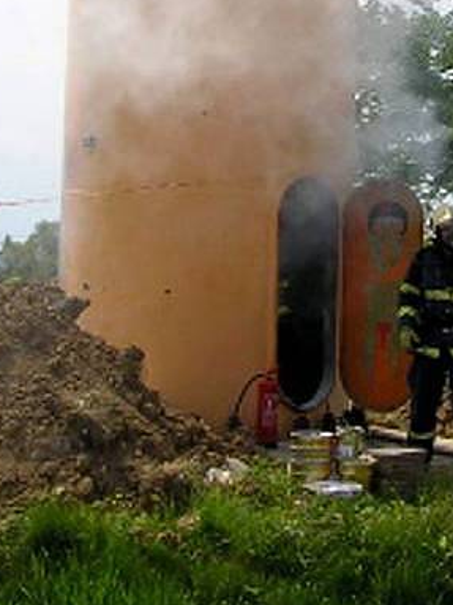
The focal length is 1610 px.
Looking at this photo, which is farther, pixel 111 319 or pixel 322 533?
pixel 111 319

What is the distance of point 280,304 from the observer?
1142cm

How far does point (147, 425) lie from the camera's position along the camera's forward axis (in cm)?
858

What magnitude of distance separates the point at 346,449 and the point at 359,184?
319 centimetres

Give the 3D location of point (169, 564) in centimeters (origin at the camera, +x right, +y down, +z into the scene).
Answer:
(-24, 109, 682)

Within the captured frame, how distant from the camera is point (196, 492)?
7.78 m

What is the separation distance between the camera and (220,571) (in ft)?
22.2

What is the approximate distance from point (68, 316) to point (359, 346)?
103 inches

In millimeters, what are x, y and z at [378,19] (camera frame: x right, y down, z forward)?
(1886, -3512, 19776)

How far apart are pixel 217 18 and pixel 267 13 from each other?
362 millimetres

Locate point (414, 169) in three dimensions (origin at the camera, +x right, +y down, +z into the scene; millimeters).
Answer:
(2369, -1668, 20146)

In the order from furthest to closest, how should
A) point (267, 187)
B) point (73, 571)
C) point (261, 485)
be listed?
1. point (267, 187)
2. point (261, 485)
3. point (73, 571)

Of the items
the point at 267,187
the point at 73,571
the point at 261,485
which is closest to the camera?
the point at 73,571

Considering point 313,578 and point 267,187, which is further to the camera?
point 267,187

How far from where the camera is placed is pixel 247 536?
23.1 ft

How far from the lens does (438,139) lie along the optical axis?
21652 millimetres

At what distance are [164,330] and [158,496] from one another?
3.46 meters

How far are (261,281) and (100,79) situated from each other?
1.80m

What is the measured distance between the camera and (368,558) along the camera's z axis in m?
7.04

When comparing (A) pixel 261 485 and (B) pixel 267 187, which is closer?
(A) pixel 261 485

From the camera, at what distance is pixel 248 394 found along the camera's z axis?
434 inches

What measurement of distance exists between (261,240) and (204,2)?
1.67 meters

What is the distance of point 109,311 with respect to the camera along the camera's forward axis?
11234 millimetres
